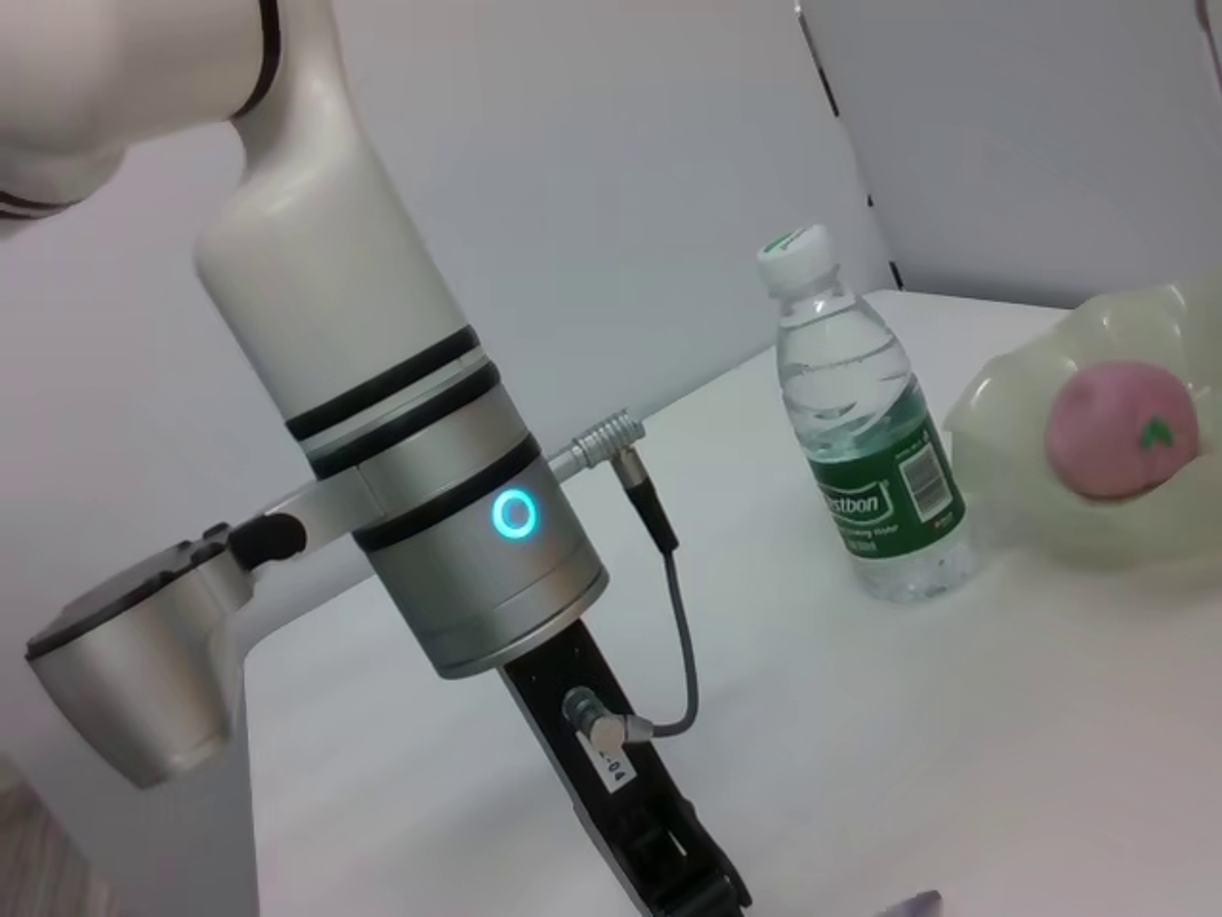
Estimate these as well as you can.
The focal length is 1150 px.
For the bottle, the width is 5.8 cm.
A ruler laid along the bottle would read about 18.0 cm.
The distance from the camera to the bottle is 50.5 cm.
